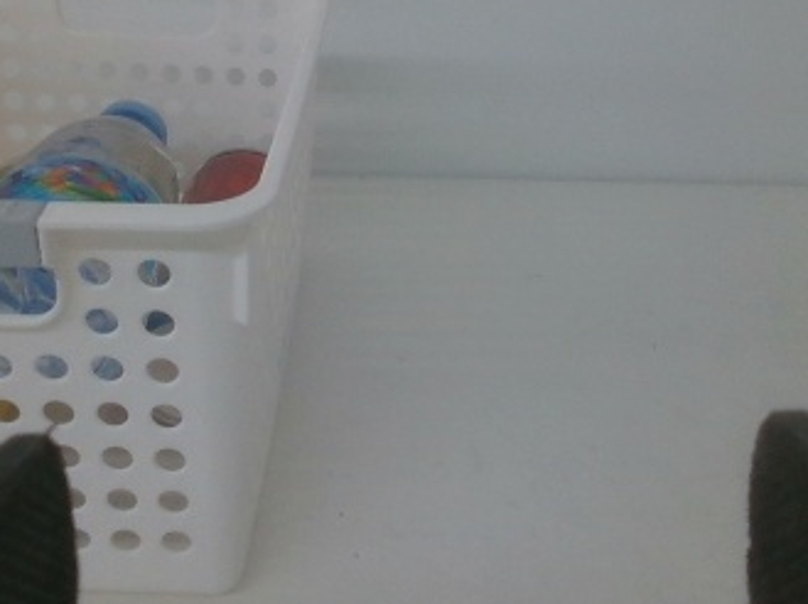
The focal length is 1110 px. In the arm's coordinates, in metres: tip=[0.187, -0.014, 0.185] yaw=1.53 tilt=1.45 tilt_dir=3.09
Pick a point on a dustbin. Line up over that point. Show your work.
Dustbin: pixel (182, 418)
Spot straight below the gripper: below the picture
Error right in the picture ≈ -0.051 m
Error up in the picture ≈ 0.160 m
Picture right, in the arm's axes = (cos(yaw), sin(yaw)) = (cos(1.53), sin(1.53)) = (0.041, 0.999)
Picture up, in the arm's axes = (-sin(yaw), cos(yaw)) = (-0.999, 0.041)
Move = error right · picture right + error up · picture up = -0.051 · (0.041, 0.999) + 0.160 · (-0.999, 0.041) = (-0.162, -0.044) m
Goal = tip + move = (0.187, -0.014) + (-0.162, -0.044) = (0.025, -0.058) m
Length of the move = √((-0.162)² + (-0.044)²) = 0.168 m
Lined up before moving (within 0.02 m)? 0.168 ≥ 0.02, so no
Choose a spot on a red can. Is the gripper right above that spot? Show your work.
Red can: pixel (224, 173)
Spot straight below the gripper: below the picture
Error right in the picture ≈ -0.063 m
Error up in the picture ≈ 0.373 m
Picture right, in the arm's axes = (cos(yaw), sin(yaw)) = (cos(1.53), sin(1.53)) = (0.041, 0.999)
Picture up, in the arm's axes = (-sin(yaw), cos(yaw)) = (-0.999, 0.041)
Move = error right · picture right + error up · picture up = -0.063 · (0.041, 0.999) + 0.373 · (-0.999, 0.041) = (-0.375, -0.048) m
Goal = tip + move = (0.187, -0.014) + (-0.375, -0.048) = (-0.188, -0.062) m
Length of the move = √((-0.375)² + (-0.048)²) = 0.378 m
Lined up (within 0.02 m)? 0.378 ≥ 0.02, so no
